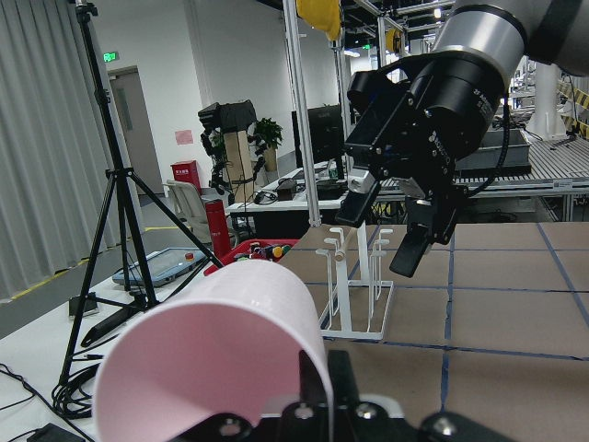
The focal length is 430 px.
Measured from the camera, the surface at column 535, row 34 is 369mm away.
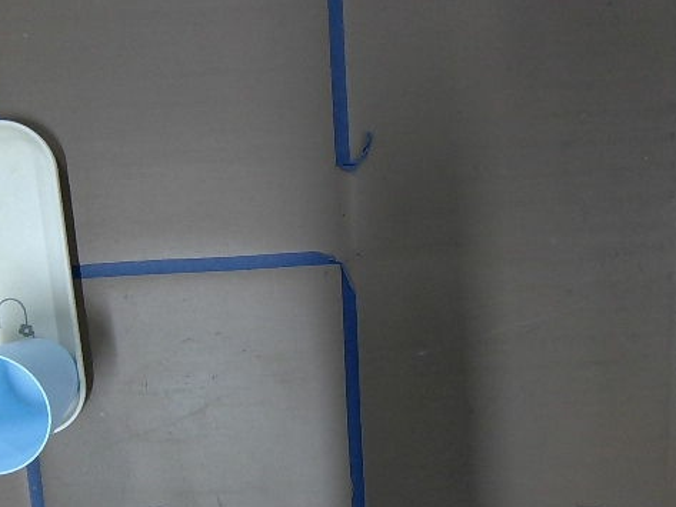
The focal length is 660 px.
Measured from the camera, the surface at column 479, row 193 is 473mm away.
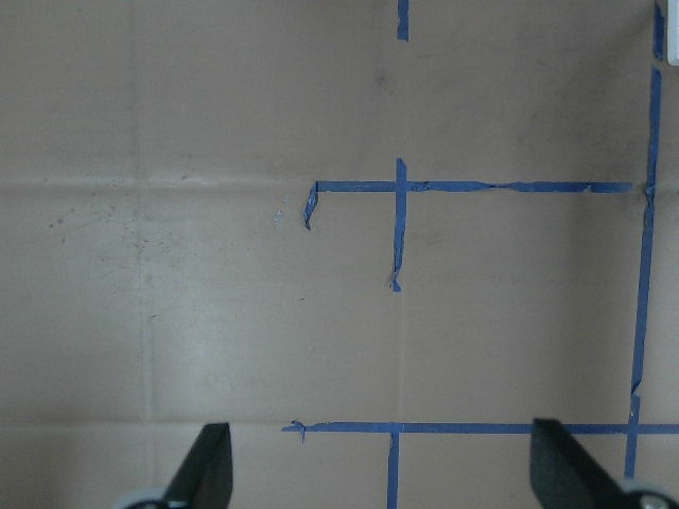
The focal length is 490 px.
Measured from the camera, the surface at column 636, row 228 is 476mm away.
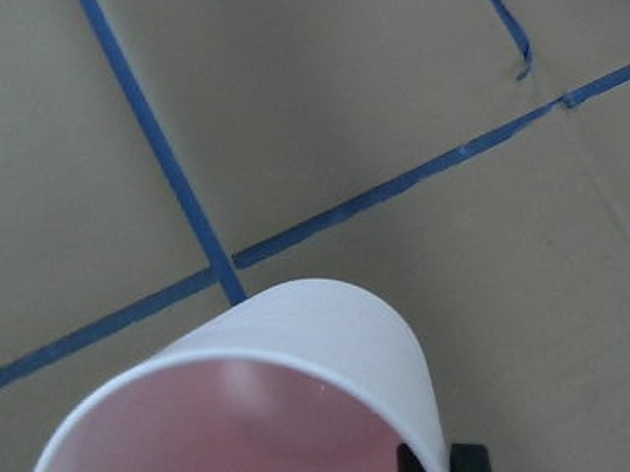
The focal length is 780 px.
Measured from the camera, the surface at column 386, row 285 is 458mm away.
